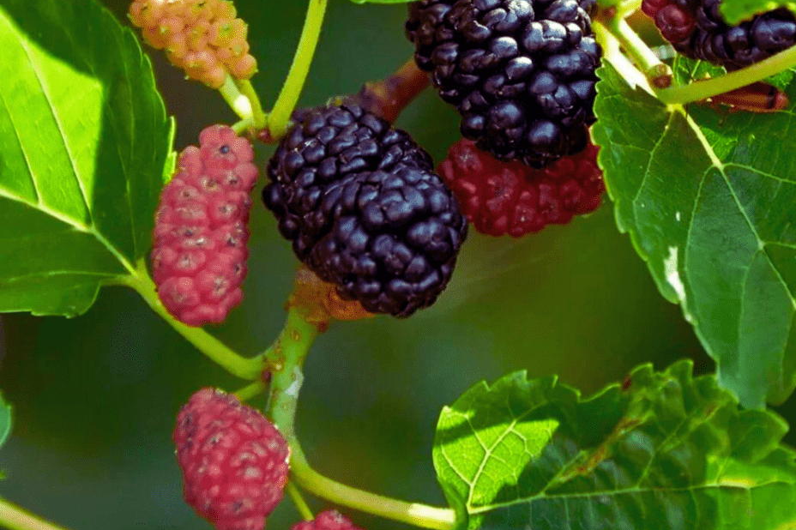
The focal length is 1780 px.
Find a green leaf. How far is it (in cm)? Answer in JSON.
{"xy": [626, 478], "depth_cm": 17.0}
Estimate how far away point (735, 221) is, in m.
0.164
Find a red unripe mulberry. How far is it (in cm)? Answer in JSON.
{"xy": [205, 228], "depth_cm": 16.5}
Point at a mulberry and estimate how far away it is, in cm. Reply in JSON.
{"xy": [516, 45], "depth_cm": 16.3}
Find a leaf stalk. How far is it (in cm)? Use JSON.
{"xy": [755, 69], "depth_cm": 15.8}
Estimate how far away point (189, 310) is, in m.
0.165
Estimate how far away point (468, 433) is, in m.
0.175
